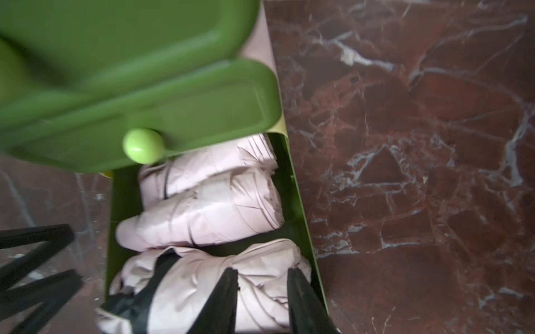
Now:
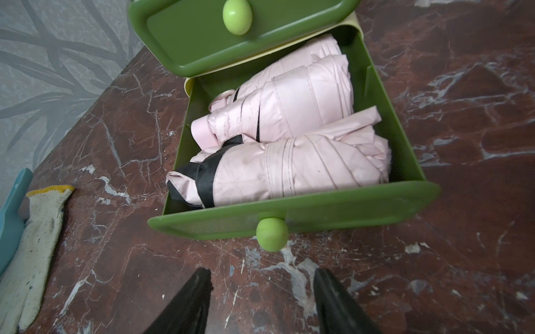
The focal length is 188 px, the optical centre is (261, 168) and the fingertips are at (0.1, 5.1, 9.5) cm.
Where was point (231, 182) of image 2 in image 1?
[165, 330]
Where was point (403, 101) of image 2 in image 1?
[327, 180]
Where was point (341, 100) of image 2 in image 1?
[267, 218]
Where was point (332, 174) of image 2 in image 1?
[258, 321]
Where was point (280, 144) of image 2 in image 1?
[211, 279]
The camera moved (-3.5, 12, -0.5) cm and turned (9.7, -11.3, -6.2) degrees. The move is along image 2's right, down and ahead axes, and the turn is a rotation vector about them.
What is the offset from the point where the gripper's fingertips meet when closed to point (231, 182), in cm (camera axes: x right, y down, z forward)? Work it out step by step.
Match in image 1: (165, 330)
Lens distortion: small
With the camera's turn undone = (165, 330) rotated by (-9.7, 11.3, 6.2) degrees = (177, 364)
Parallax in y = 364 − 182 = 182 px
Pixels from centre = 364 − 168 = 196 px
Depth = (focal length × move down − pixels from centre × move ahead) ÷ parallax = (188 × 12 − 196 × (-0.5)) ÷ 182 = (2256 − (-98)) ÷ 182 = 2354 ÷ 182 = 12.9 cm
Right of the camera = (x − centre x) × depth ÷ focal length = (231 − 261) × 12.9 ÷ 188 = -2.1 cm
Down from the camera = (y − centre y) × depth ÷ focal length = (182 − 168) × 12.9 ÷ 188 = 1.0 cm
Offset = (right, down, depth) − fingertips = (-2.1, 1.0, 12.9) − (0.1, 5.1, 9.5) = (-2.2, -4.1, 3.4) cm
Between the fingers? no
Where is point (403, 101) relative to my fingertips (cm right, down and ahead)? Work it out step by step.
Match in image 1: (327, 180)
Lens distortion: small
With the camera's turn undone = (327, 180) rotated by (-9.7, 11.3, 6.2) degrees = (371, 226)
Parallax in y = 226 − 101 = 125 px
Pixels from centre = 226 − 168 = 58 px
Depth = (focal length × move down − pixels from centre × move ahead) ÷ parallax = (188 × 12 − 58 × (-0.5)) ÷ 125 = (2256 − (-29)) ÷ 125 = 2285 ÷ 125 = 18.3 cm
Right of the camera ≈ 13.8 cm
Down from the camera ≈ -6.1 cm
Offset = (right, down, depth) − fingertips = (13.8, -6.1, 18.3) − (0.1, 5.1, 9.5) = (13.7, -11.2, 8.8) cm
Between the fingers? no
